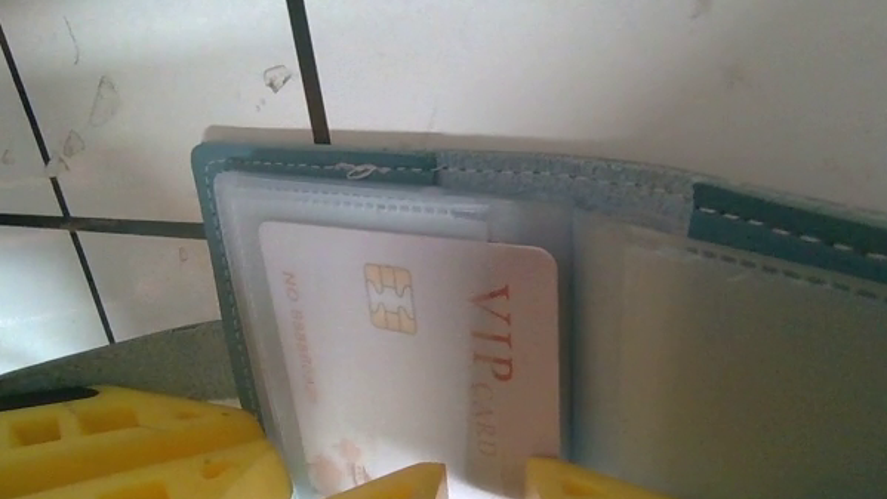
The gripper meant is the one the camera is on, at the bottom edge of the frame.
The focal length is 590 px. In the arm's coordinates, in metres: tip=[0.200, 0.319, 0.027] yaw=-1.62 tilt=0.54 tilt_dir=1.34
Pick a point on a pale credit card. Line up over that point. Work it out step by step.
Pale credit card: pixel (419, 339)
Spot straight below the gripper: (490, 486)
Gap right in the image ≈ -0.011 m
Gap up in the image ≈ 0.024 m
Image right, in the arm's axes = (cos(yaw), sin(yaw)) = (cos(-1.62), sin(-1.62)) = (-0.049, -0.999)
Image up, in the arm's axes = (-sin(yaw), cos(yaw)) = (0.999, -0.049)
Move = gap right · image right + gap up · image up = -0.011 · (-0.049, -0.999) + 0.024 · (0.999, -0.049) = (0.025, 0.010) m
Target = tip + move = (0.200, 0.319) + (0.025, 0.010) = (0.225, 0.329) m
Distance to move = √(0.025² + 0.010²) = 0.027 m
Lined up already (within 0.02 m)? 0.027 ≥ 0.02, so no
